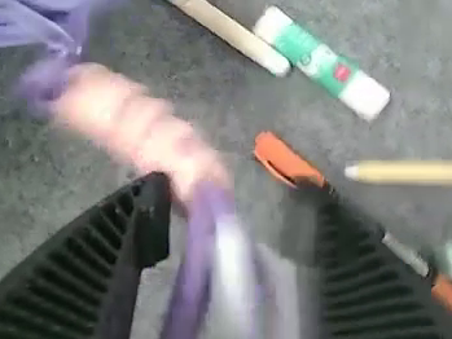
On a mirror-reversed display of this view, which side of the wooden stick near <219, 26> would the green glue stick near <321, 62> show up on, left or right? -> Left
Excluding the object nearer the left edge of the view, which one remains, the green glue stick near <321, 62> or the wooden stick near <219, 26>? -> The green glue stick
